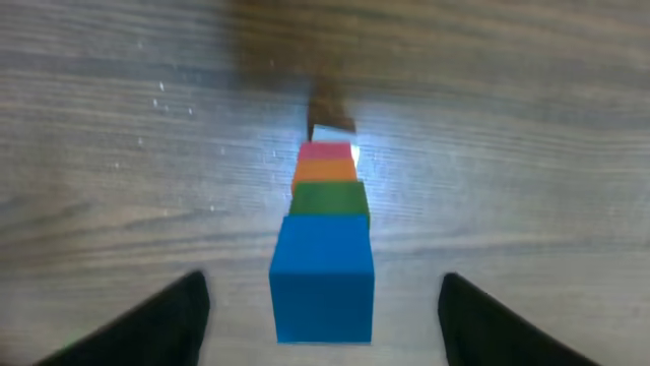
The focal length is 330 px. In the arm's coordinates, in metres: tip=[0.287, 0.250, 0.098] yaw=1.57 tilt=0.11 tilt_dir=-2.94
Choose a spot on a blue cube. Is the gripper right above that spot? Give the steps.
Blue cube: pixel (324, 269)
Spot straight below the gripper: (324, 288)
Error right in the image ~ 0.000 m
Error up in the image ~ 0.016 m
Image right, in the arm's axes = (cos(yaw), sin(yaw)) = (cos(1.57), sin(1.57)) = (0.001, 1.000)
Image up, in the arm's axes = (-sin(yaw), cos(yaw)) = (-1.000, 0.001)
Move = error right * image right + error up * image up = 0.000 * (0.001, 1.000) + 0.016 * (-1.000, 0.001) = (-0.016, 0.000) m
Target = tip + move = (0.287, 0.250) + (-0.016, 0.000) = (0.271, 0.250) m
Length of the move = sqrt((-0.016)**2 + 0.000**2) = 0.016 m
Lined up (within 0.02 m)? 0.016 < 0.02, so yes
